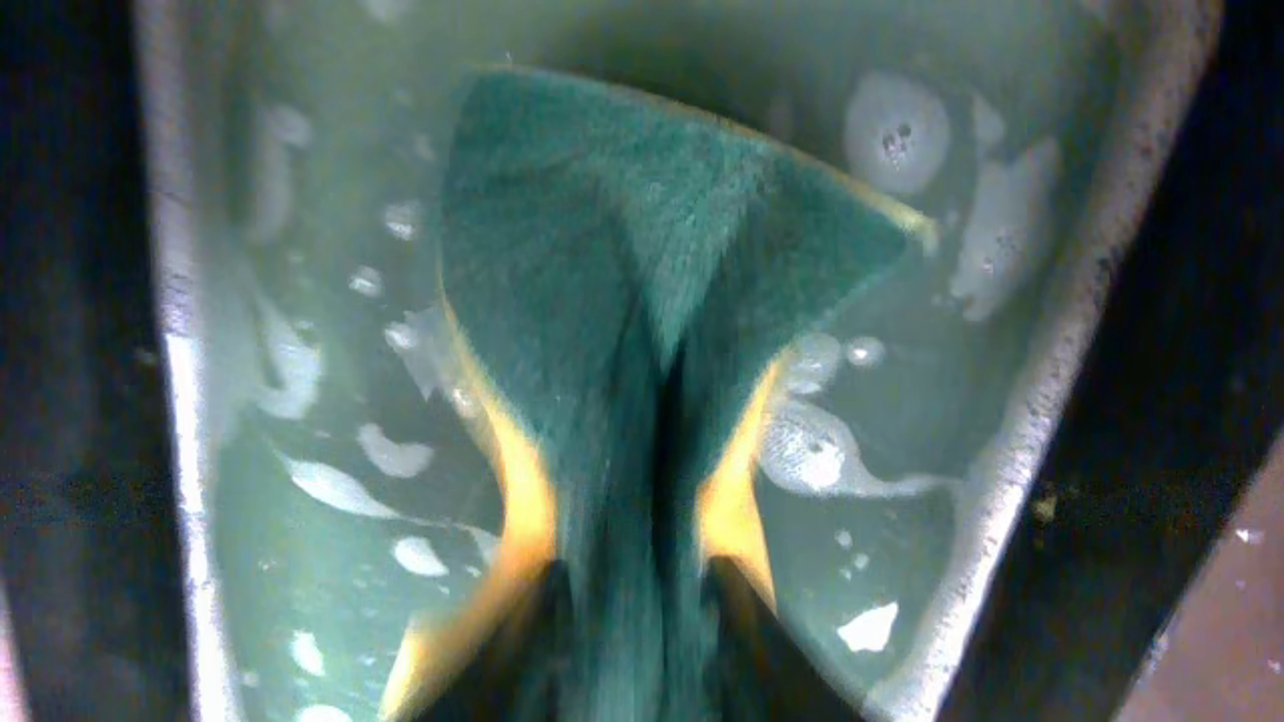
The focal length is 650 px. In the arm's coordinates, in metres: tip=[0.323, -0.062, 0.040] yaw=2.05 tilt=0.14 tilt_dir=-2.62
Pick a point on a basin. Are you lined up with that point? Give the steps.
Basin: pixel (996, 107)
Going straight down, the gripper lands at: (642, 463)
Offset right in the picture: about 0.060 m
Offset up in the picture: about 0.070 m
Picture right, in the arm's axes = (cos(yaw), sin(yaw)) = (cos(2.05), sin(2.05)) = (-0.461, 0.887)
Picture up, in the arm's axes = (-sin(yaw), cos(yaw)) = (-0.887, -0.461)
Move = offset right * picture right + offset up * picture up = 0.060 * (-0.461, 0.887) + 0.070 * (-0.887, -0.461) = (-0.090, 0.021) m
New position = tip + move = (0.323, -0.062) + (-0.090, 0.021) = (0.233, -0.041) m
Distance to move = sqrt((-0.090)^2 + 0.021^2) = 0.092 m
Lined up (within 0.02 m)? 0.092 >= 0.02, so no
